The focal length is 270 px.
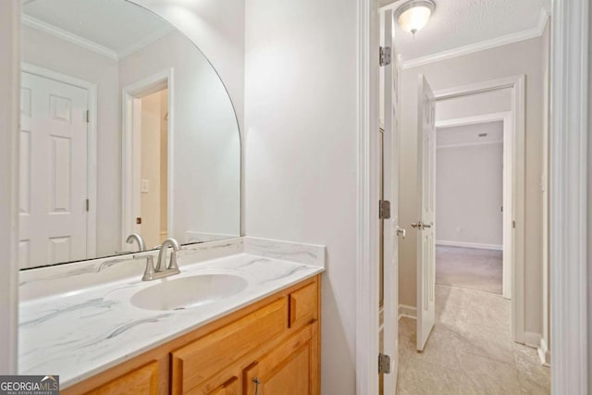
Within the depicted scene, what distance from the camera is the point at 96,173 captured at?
1.10m

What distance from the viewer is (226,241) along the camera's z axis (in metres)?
1.56

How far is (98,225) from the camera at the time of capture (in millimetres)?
1112

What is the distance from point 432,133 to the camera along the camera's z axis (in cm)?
233

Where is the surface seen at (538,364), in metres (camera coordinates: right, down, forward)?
(1.68, 1.16, 1.87)

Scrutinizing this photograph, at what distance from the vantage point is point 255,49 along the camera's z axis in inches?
64.8

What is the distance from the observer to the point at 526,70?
2.17m

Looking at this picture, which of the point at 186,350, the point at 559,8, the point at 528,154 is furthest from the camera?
the point at 528,154

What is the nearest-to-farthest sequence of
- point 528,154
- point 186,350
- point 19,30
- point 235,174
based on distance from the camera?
1. point 19,30
2. point 186,350
3. point 235,174
4. point 528,154

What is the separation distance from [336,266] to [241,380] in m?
0.64

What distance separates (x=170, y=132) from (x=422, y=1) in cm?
188

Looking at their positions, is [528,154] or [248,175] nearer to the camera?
[248,175]

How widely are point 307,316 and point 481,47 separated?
267cm

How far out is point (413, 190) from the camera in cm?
256

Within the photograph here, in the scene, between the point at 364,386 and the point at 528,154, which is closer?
the point at 364,386

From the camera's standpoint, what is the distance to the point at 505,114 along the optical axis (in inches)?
136

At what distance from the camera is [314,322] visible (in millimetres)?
1288

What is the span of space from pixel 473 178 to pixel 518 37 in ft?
14.4

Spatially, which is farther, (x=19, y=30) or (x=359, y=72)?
(x=359, y=72)

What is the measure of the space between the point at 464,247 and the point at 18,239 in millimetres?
7226

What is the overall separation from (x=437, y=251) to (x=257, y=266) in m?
5.59

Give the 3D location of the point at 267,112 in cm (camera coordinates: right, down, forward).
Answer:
(-16, -50, 158)

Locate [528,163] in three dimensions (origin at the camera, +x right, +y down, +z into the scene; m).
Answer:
(1.81, -0.27, 2.11)
